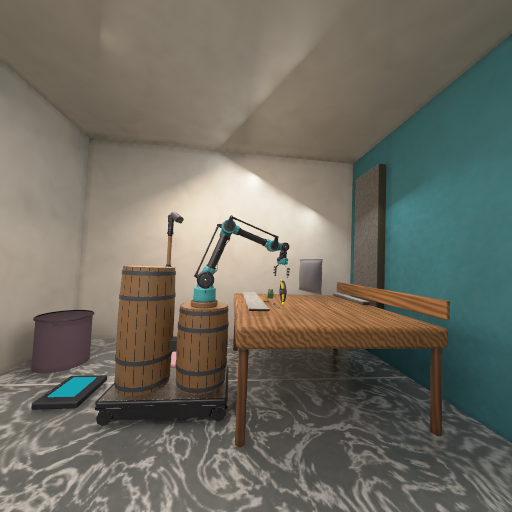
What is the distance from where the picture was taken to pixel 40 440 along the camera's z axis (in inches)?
49.23

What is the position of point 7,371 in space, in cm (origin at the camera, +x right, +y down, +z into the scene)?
(-227.3, 105.6, 197.5)

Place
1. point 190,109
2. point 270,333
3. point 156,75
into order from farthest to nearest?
point 190,109 → point 156,75 → point 270,333

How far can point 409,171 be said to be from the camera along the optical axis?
2.273m

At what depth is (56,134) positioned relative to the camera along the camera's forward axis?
94.91 inches

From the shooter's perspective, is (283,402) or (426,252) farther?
(426,252)

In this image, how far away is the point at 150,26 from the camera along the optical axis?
4.955 ft

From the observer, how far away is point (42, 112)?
87.64 inches

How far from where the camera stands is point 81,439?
4.163 feet

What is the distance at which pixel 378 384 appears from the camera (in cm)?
200.9

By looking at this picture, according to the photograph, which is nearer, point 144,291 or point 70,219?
point 144,291

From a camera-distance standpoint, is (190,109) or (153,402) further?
(190,109)

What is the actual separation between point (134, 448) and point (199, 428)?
1.198 ft

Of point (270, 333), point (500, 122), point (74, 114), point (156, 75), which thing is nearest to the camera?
point (270, 333)

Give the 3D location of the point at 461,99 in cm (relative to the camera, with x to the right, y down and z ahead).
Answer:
(168.9, -128.7, 177.5)

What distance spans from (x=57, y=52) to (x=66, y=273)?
2188mm

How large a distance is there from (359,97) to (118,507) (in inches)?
127.64

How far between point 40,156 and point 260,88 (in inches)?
91.90

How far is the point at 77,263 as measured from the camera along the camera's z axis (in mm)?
2831

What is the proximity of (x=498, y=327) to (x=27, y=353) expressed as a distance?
4.046 metres

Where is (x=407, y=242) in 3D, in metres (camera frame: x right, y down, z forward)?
(1.584, -0.141, 2.258)

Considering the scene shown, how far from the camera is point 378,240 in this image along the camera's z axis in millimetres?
2570

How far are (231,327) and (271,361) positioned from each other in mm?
867
